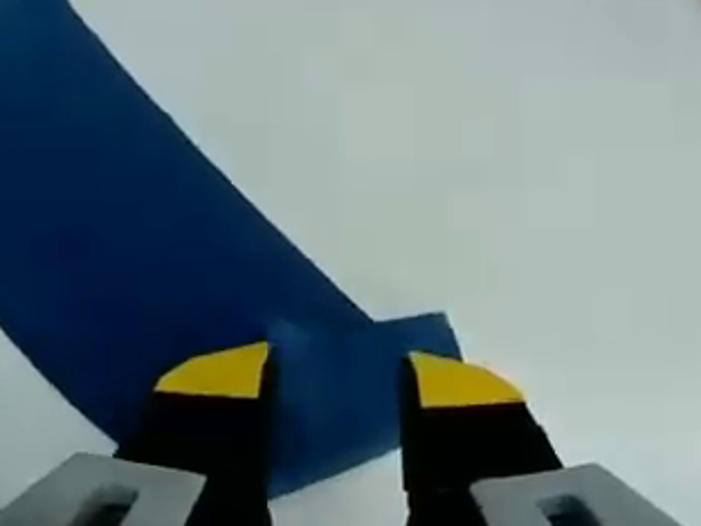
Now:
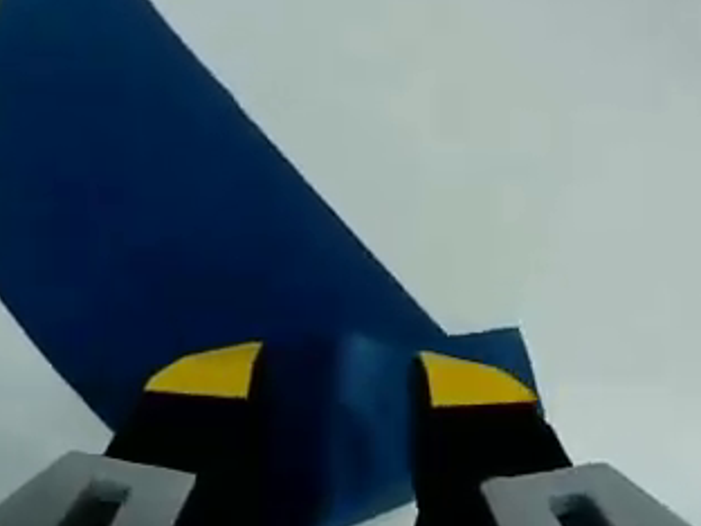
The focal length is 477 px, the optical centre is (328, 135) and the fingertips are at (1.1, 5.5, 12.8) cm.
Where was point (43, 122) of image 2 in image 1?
[15, 159]
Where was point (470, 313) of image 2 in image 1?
[401, 303]
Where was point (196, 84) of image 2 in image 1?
[153, 123]
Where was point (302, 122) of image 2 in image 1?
[244, 146]
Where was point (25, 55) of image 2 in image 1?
out of view
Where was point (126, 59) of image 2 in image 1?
[84, 99]
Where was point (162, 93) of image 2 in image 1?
[117, 128]
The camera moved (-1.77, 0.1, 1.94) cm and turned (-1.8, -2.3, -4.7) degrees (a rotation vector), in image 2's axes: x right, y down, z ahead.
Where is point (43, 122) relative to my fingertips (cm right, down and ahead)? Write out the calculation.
In image 1: (15, 159)
Lens distortion: too large to triangulate
Depth by eye ≈ 17.1 cm
Right of the camera ≈ -11.7 cm
Down from the camera ≈ -0.5 cm
Offset = (right, down, depth) - fingertips = (-11.7, -0.5, 17.1) - (1.1, 5.5, 12.8) = (-12.8, -6.0, 4.3) cm
If I closed now, would that point be between the fingertips? no
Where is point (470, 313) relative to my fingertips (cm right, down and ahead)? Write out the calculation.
In image 1: (401, 303)
Lens distortion: too large to triangulate
Depth by eye ≈ 16.8 cm
Right of the camera ≈ 5.4 cm
Down from the camera ≈ 6.8 cm
Offset = (right, down, depth) - fingertips = (5.4, 6.8, 16.8) - (1.1, 5.5, 12.8) = (4.3, 1.3, 4.0) cm
If I closed now, would that point be between the fingertips? no
